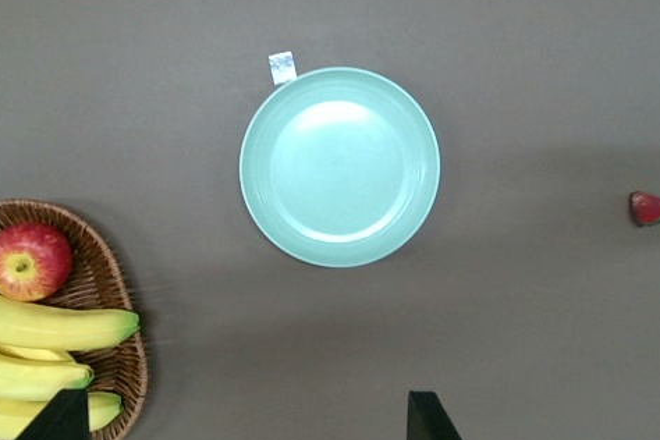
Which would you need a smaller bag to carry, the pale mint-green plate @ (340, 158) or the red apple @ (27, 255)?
the red apple
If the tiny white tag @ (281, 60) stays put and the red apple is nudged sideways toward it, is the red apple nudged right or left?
right
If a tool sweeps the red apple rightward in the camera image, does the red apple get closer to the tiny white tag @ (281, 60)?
yes
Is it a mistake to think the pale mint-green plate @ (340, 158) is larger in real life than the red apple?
no
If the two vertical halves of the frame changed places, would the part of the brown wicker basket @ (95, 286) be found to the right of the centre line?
yes
